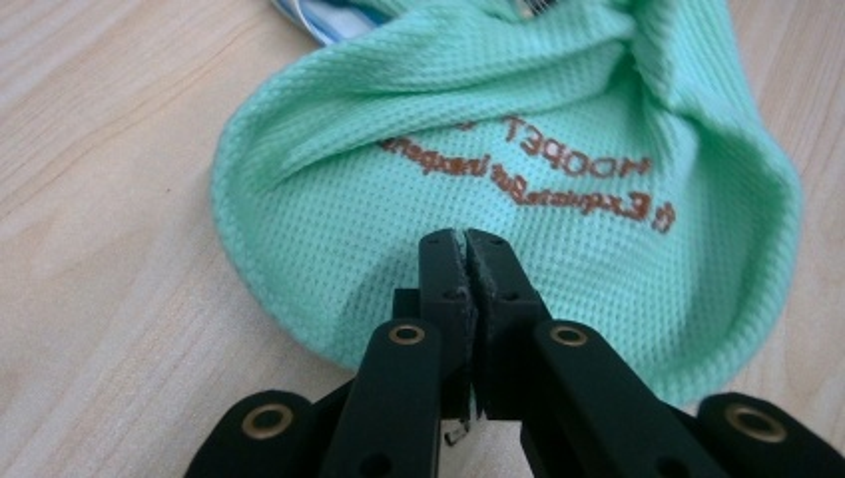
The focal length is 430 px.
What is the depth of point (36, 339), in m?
0.102
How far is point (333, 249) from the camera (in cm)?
9.4
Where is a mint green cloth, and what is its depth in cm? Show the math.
Position in the image: (559, 130)
Opposite edges: (214, 201), (800, 201)
Size in pixels = 800 - 214 = 586 px
Physical size ≈ 14.1 cm
Depth = focal length · physical size / size in pixels = 430 · 14.1 / 586 = 10.3 cm
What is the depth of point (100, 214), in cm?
11.2
